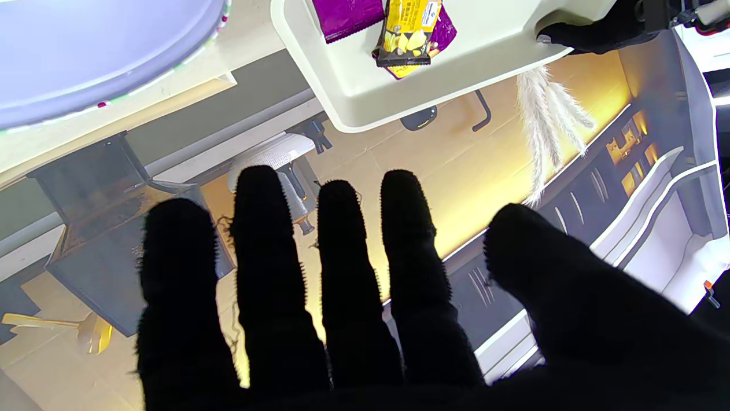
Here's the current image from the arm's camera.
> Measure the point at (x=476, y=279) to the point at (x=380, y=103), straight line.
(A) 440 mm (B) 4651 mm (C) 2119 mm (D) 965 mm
A
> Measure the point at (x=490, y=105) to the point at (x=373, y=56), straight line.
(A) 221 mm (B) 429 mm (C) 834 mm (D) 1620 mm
B
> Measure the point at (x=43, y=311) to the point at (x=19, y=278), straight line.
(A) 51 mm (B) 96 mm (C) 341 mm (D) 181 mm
A
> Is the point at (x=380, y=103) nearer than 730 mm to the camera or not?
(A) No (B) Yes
B
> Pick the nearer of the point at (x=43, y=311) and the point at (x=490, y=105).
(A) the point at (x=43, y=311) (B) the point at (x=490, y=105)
A
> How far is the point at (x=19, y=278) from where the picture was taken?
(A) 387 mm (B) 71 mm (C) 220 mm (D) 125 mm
A
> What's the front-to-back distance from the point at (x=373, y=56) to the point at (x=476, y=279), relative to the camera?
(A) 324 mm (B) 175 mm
A
